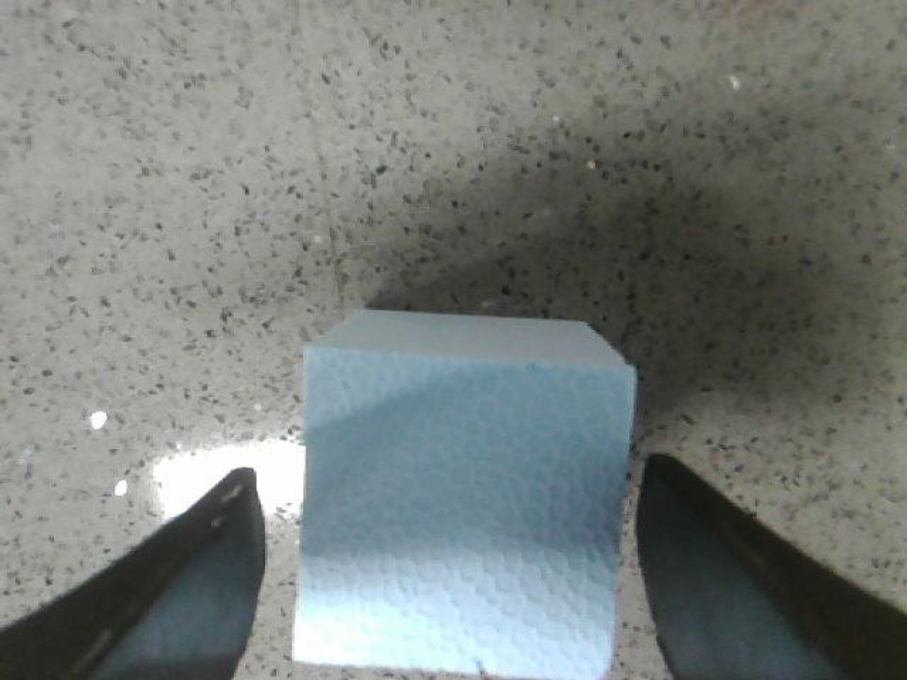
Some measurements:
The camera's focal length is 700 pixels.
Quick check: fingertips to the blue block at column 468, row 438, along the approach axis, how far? About 15 millimeters along the axis.
